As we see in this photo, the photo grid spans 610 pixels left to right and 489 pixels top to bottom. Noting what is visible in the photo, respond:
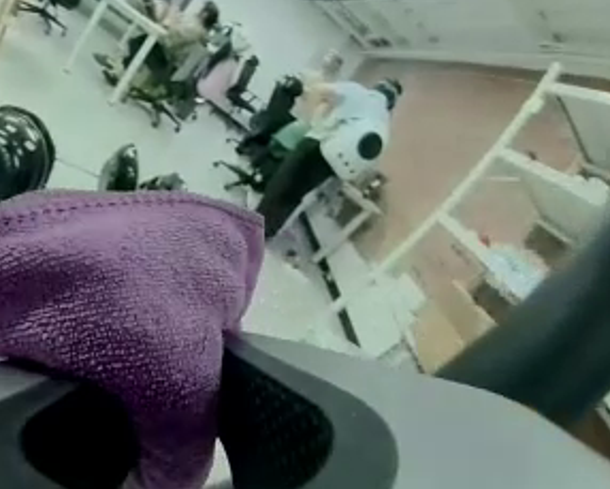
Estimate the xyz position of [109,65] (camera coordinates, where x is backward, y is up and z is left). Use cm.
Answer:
(-236.0, 169.3, 177.9)

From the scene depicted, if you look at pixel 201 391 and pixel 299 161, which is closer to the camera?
pixel 201 391

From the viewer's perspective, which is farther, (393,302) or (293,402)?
(393,302)

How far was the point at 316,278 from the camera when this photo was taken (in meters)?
2.95

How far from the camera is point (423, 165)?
3.01 m

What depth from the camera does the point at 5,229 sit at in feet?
0.19

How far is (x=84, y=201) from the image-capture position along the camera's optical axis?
0.07 meters

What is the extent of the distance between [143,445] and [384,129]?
2.21m

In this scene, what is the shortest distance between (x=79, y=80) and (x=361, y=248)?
2.86 metres

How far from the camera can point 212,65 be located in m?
2.43

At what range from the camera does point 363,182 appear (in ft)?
10.34

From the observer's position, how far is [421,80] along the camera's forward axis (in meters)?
3.69

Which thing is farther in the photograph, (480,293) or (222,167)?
(222,167)

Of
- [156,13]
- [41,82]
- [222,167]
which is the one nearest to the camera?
[41,82]

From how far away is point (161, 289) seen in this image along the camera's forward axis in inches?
2.92

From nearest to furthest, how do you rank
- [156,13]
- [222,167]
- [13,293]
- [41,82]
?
[13,293], [41,82], [156,13], [222,167]

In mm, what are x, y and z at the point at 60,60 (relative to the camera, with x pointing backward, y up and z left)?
(-1890, 1524, 1985)

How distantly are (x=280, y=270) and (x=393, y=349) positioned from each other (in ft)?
3.06

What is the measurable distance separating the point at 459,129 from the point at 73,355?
10.836 ft

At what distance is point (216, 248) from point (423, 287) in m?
2.43

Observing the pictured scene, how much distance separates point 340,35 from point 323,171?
338.3 centimetres

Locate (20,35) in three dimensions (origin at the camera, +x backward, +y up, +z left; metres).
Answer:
(-1.589, 1.696, 2.258)

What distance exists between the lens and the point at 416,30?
3.94 metres
